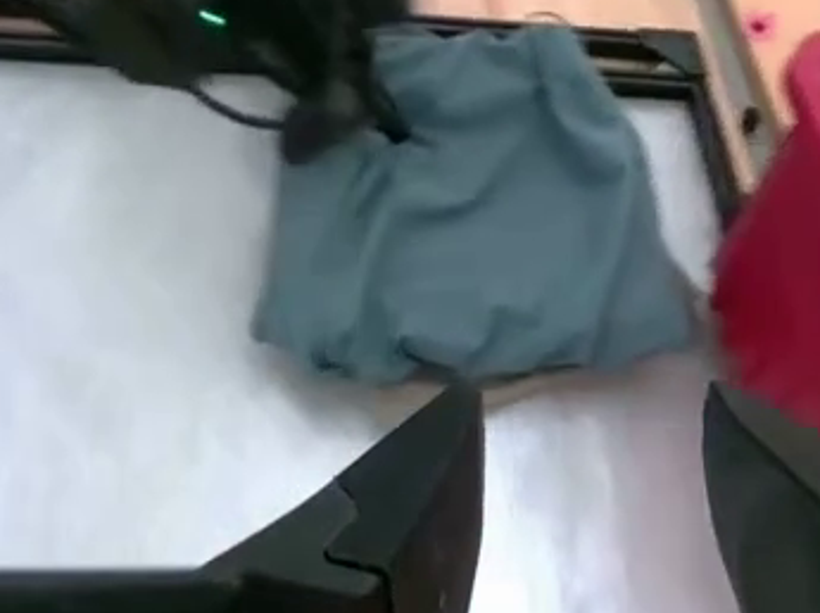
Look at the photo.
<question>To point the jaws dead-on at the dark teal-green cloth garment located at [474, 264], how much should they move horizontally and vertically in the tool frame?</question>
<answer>0.042 m to the left, 0.108 m down</answer>
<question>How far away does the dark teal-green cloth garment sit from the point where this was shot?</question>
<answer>0.506 m</answer>
